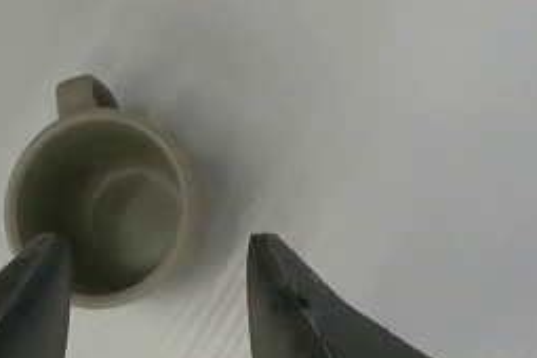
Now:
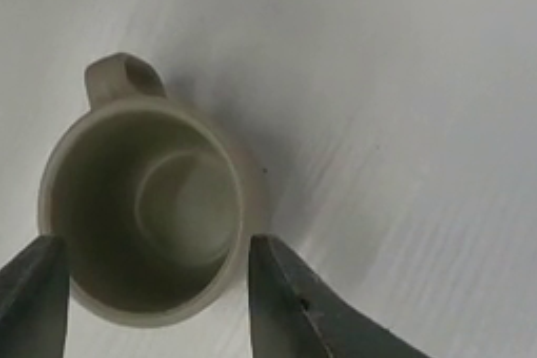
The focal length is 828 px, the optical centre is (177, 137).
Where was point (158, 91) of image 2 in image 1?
[116, 114]
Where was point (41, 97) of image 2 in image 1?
[7, 117]
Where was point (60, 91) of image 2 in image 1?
[25, 113]
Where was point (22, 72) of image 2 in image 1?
out of view
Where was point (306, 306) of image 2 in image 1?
on the gripper
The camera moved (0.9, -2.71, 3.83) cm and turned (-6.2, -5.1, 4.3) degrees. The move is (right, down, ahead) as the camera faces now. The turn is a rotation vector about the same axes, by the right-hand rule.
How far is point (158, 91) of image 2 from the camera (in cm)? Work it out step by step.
Match in image 1: (116, 114)
Lens distortion: small
With the camera's turn undone = (116, 114) rotated by (6.2, 5.1, -4.3) degrees = (185, 26)
Disparity in y = 26 - 91 = -65 px
Pixels from centre = 26 - 137 = -111 px
Depth = (focal length * move down - pixels from centre * move ahead) / disparity = (828 * (-2.71) - (-111) * 3.83) / (-65) = (-2243.88 - (-425.13)) / (-65) = -1818.75 / (-65) = 28.0 cm
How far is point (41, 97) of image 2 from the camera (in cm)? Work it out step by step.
Match in image 1: (7, 117)
Lens distortion: small
With the camera's turn undone = (7, 117) rotated by (6.2, 5.1, -4.3) degrees = (77, 38)
Disparity in y = 38 - 97 = -59 px
Pixels from centre = 38 - 137 = -99 px
Depth = (focal length * move down - pixels from centre * move ahead) / disparity = (828 * (-2.71) - (-99) * 3.83) / (-59) = (-2243.88 - (-379.17)) / (-59) = -1864.71 / (-59) = 31.6 cm
